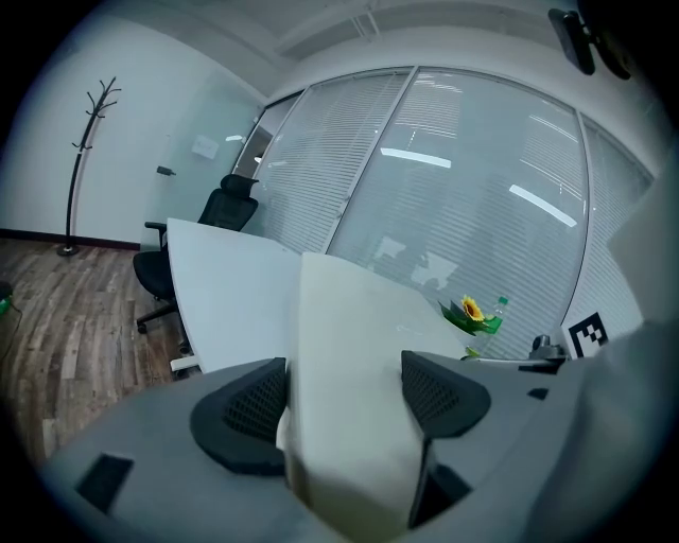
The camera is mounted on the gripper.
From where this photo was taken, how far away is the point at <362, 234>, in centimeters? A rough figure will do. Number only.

71

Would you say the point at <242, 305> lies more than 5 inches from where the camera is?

Yep.

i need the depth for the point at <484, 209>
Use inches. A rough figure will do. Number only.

18

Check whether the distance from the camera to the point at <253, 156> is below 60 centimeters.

Nope.

